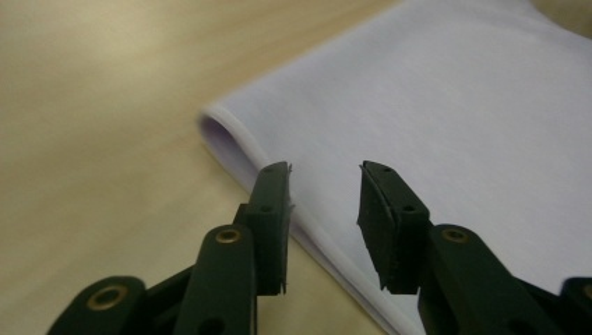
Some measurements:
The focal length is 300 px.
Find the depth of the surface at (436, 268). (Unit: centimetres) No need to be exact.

6 centimetres

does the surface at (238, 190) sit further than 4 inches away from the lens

Yes

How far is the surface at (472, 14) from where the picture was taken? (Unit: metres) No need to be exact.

0.30 metres

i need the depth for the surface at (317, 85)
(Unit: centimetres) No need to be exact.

20 centimetres

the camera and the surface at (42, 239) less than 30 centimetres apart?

Yes

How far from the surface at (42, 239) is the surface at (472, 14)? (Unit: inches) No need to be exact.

15 inches

